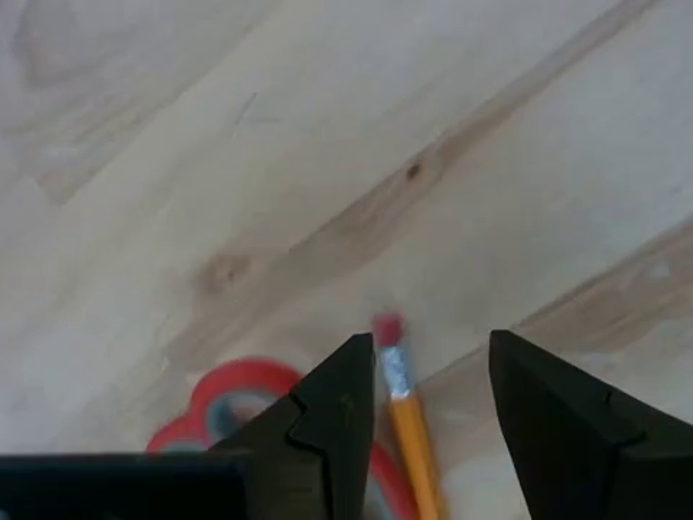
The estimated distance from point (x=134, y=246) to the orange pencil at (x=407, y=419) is 0.087 m.
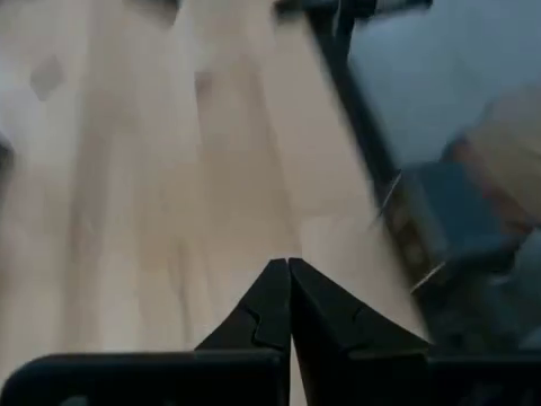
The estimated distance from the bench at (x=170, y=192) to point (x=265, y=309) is 0.155 m.
